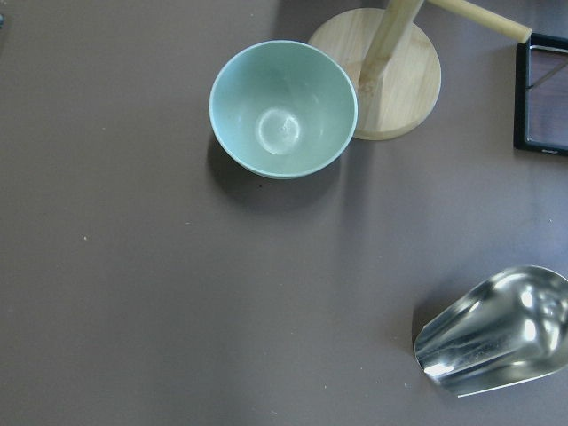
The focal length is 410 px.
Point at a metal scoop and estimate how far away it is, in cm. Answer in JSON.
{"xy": [500, 337], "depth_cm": 37.4}
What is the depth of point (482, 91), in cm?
45.2
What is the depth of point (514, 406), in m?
0.387
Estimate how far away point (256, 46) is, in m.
0.382
